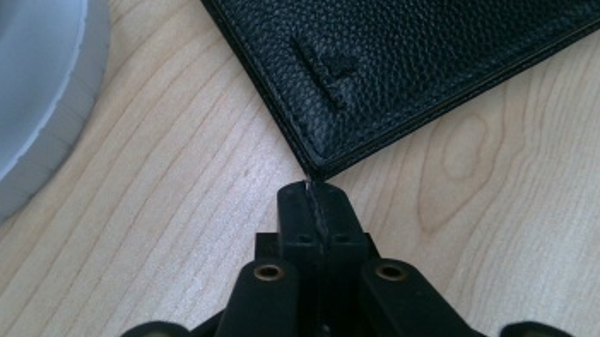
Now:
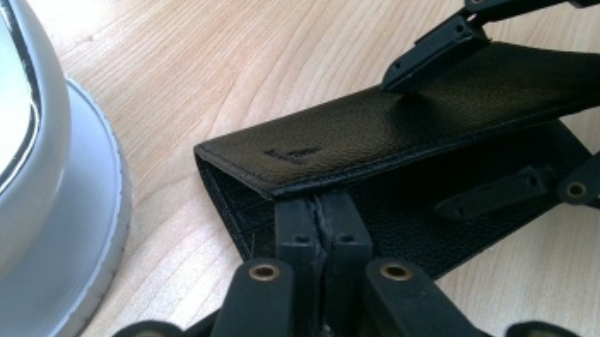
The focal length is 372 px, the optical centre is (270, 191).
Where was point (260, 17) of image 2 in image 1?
out of view
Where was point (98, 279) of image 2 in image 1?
[71, 95]
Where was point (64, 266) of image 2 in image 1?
[29, 80]
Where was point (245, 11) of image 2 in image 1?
out of view
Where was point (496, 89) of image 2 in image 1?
out of view
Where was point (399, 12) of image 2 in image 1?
out of view
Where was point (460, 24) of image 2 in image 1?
moved
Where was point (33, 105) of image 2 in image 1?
out of view
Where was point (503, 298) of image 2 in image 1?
out of view
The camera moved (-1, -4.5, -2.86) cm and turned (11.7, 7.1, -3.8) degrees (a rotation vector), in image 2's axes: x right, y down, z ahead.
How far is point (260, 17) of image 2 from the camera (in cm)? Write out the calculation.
Match in image 1: out of view, so can't triangulate
Estimated depth ≈ 22.7 cm
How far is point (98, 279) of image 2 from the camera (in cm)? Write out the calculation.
Match in image 1: (71, 95)
Lens distortion: small
Corrected for the turn = (71, 95) rotated by (-11.7, -7.1, 3.8) degrees = (21, 154)
Parallax in y = 154 − 279 = -125 px
Pixels from centre = 154 − 191 = -37 px
Depth = (focal length × move down − pixels from centre × move ahead) ÷ parallax = (372 × (-4.5) − (-37) × (-2.86)) ÷ (-125) = (-1674 − 105.82) ÷ (-125) = -1779.82 ÷ (-125) = 14.2 cm
